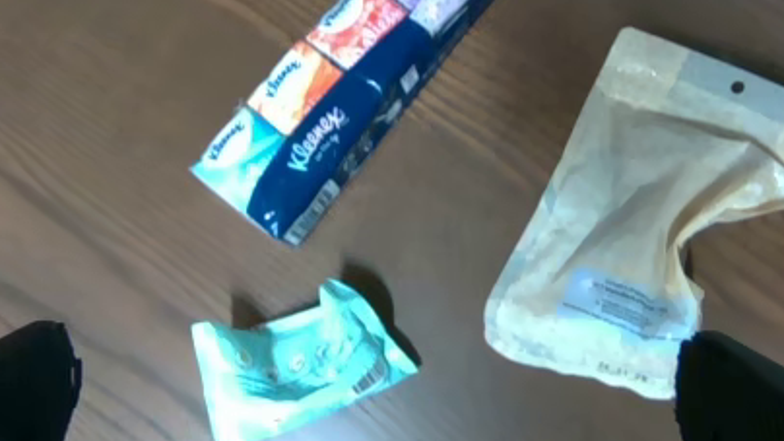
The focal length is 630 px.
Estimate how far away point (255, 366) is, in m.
0.375
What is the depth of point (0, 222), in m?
0.449
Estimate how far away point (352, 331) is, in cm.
37.1
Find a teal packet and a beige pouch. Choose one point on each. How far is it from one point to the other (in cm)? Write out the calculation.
Teal packet: at (286, 370), depth: about 37.8 cm
Beige pouch: at (701, 148), depth: about 37.5 cm
Gap in the image plane: about 28.2 cm
Depth gap = 37.8 - 37.5 = 0.3 cm
Total distance = sqrt(gap in the image plane^2 + depth gap^2) = sqrt(28.2^2 + 0.3^2) = 28.2 cm
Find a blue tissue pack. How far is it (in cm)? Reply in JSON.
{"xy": [274, 171], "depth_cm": 37.5}
